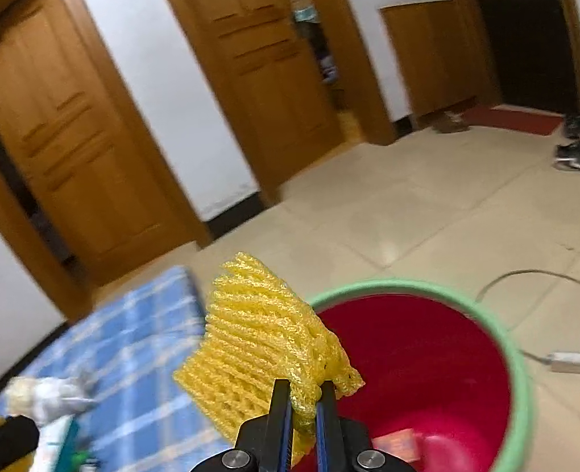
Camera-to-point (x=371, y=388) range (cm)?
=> 36.1 cm.
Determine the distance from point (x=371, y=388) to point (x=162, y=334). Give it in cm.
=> 24.0 cm.
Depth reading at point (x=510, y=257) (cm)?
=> 97.1 cm.
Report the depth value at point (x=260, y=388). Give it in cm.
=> 12.2 cm.
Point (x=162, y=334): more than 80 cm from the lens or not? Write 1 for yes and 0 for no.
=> 0
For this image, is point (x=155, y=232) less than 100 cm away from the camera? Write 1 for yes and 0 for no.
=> 0
